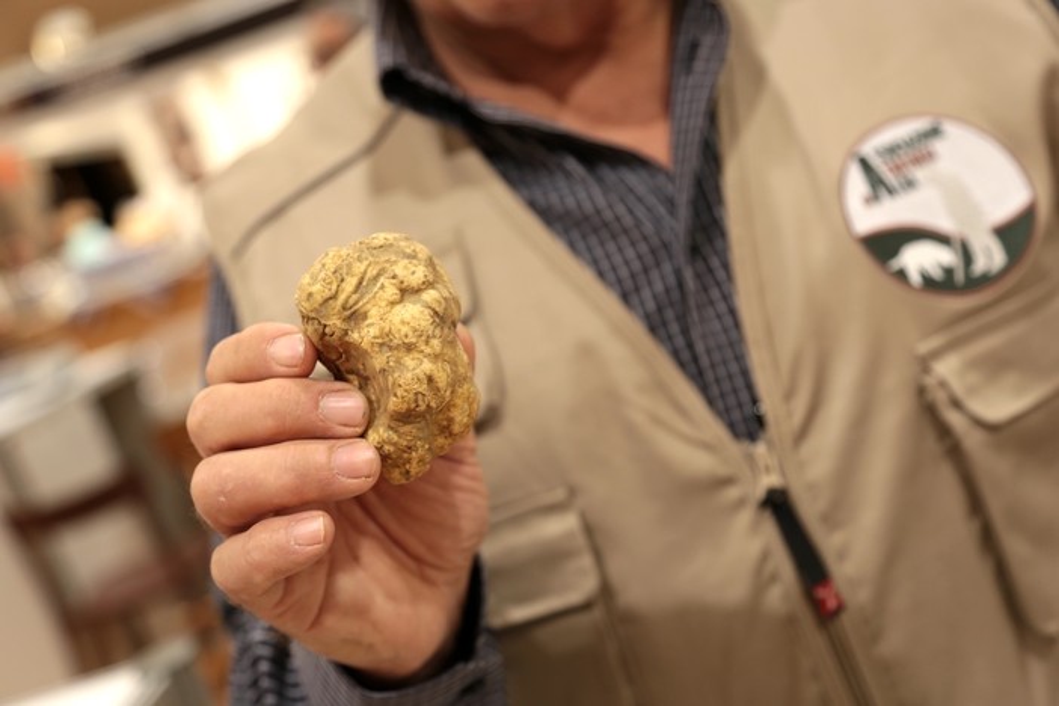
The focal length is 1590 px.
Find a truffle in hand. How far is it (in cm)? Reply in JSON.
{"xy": [392, 344], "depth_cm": 52.7}
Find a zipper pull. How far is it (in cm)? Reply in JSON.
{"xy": [804, 554], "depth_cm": 67.3}
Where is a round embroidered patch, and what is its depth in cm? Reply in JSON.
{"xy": [939, 202], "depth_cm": 70.4}
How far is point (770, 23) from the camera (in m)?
0.741
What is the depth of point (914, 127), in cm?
71.1
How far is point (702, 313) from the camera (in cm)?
70.1
